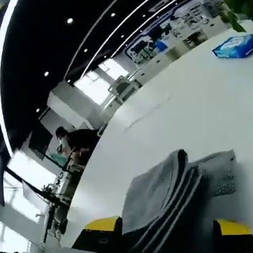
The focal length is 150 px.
- Estimate how far from the lens the grey towel @ (176, 196) is.
- ~0.105m.
- In terms of distance from the camera, does the spot at pixel (83, 76) exceed the blue packet @ (237, 44)?
- Yes.
- Measure how much further back the spot at pixel (168, 60) is relative to the spot at pixel (220, 187).
- ~2.278m.
- Could you tell me how far apart the blue packet @ (237, 44) and the grey towel @ (176, 196) really are?
- ~0.435m.
- Which is the more distant of the spot at pixel (220, 130) and the spot at pixel (79, 147)?
- The spot at pixel (79, 147).
